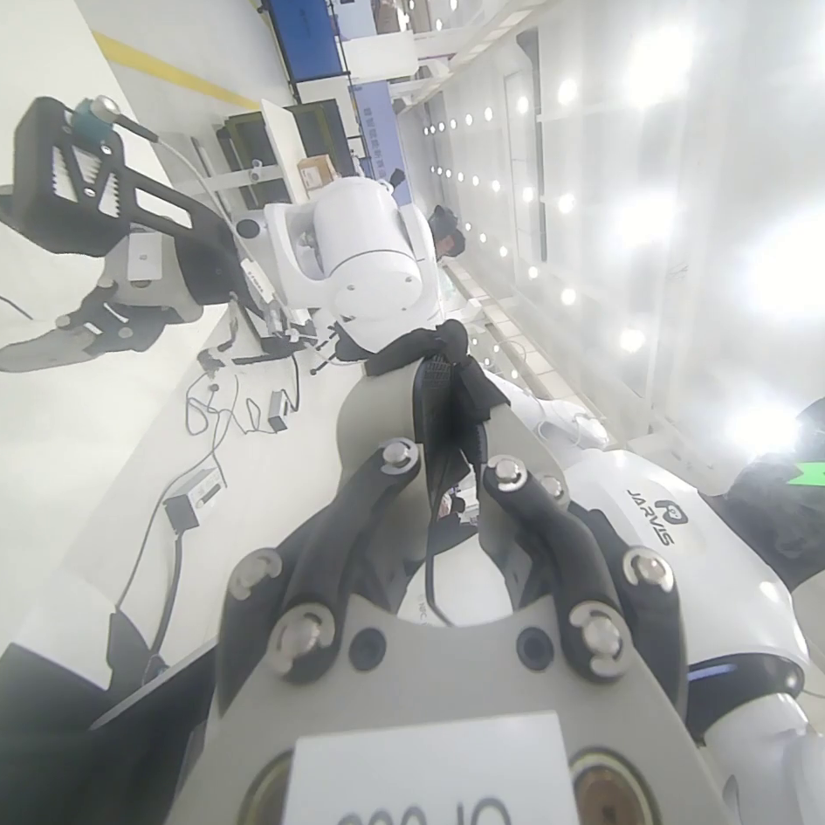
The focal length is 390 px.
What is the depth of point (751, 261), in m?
3.68
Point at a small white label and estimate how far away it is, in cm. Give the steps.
Position in the image: (492, 776)
Endpoints: (292, 773), (568, 773)
Apparent span = 568 - 292 = 276 px
True span ≈ 3.4 cm
Distance from the camera = focal length * true span / apparent span = 390 * 3.4 / 276 = 4.8 cm
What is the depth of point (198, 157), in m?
2.43
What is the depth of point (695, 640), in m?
0.36
